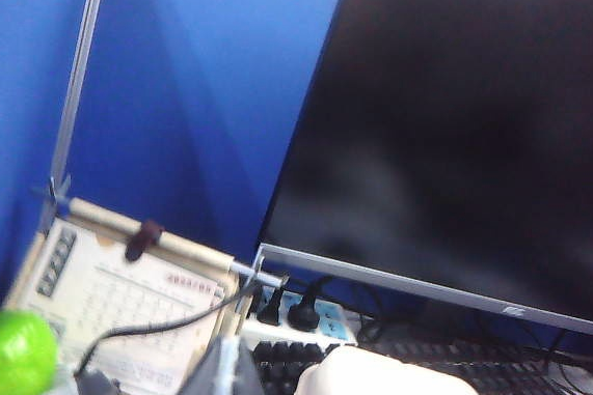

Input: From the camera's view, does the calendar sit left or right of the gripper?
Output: left
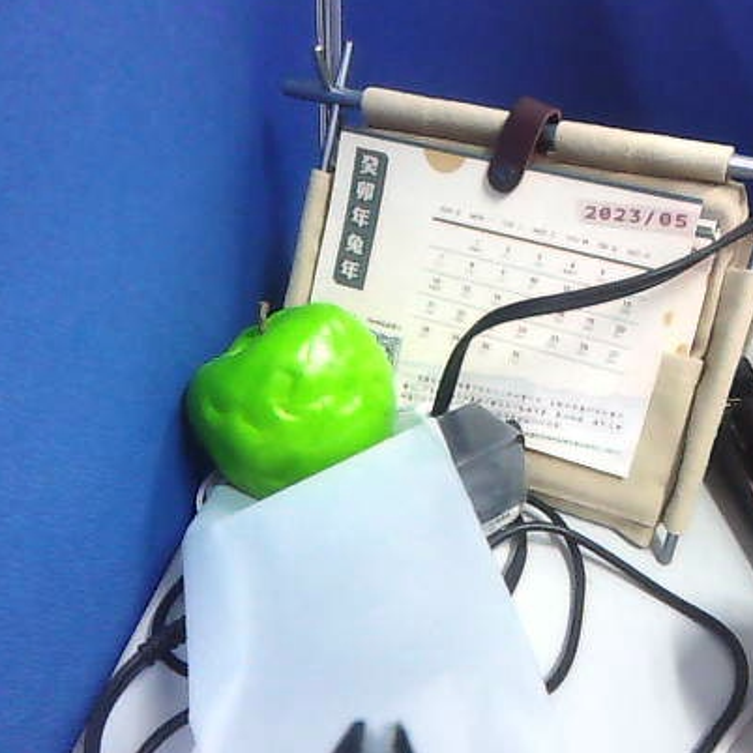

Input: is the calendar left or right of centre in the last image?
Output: right
